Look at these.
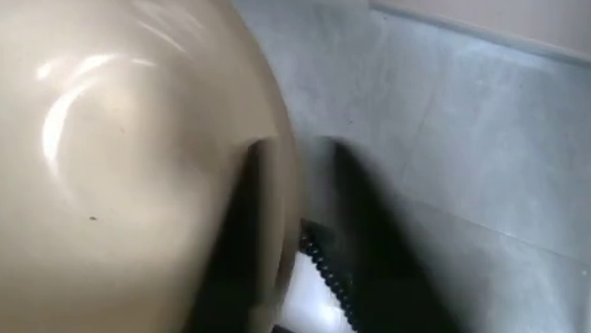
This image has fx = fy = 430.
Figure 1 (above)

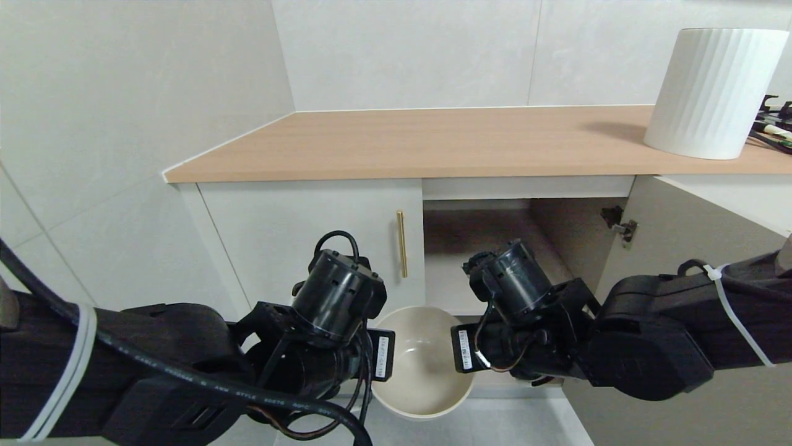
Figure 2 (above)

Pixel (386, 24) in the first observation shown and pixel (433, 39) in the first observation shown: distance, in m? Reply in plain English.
Approximately 0.076 m.
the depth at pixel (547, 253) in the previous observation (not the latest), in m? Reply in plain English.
Around 0.648 m.
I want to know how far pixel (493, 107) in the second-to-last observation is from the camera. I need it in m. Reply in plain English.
Around 0.656 m.
